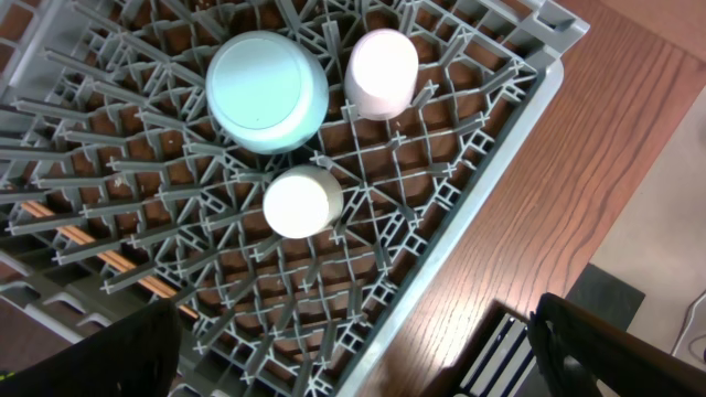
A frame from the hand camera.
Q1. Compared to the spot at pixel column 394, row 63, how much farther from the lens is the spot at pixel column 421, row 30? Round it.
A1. 9 cm

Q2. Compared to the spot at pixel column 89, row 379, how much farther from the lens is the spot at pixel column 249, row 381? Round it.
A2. 34 cm

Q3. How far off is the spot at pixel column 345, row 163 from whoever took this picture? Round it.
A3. 41 cm

